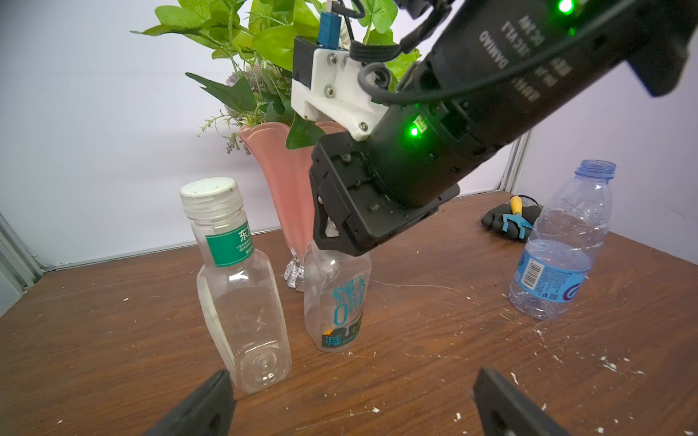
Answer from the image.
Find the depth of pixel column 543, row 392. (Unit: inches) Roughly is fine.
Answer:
About 10 in.
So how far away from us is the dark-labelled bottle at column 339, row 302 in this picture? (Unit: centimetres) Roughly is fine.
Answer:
About 27 cm.
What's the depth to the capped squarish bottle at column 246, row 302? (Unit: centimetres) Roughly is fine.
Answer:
About 21 cm.
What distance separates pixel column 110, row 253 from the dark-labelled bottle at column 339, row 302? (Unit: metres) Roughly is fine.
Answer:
About 0.54 m.
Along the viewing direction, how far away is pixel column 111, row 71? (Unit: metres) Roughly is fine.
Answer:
About 0.39 m.
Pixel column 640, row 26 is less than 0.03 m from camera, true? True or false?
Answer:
False.
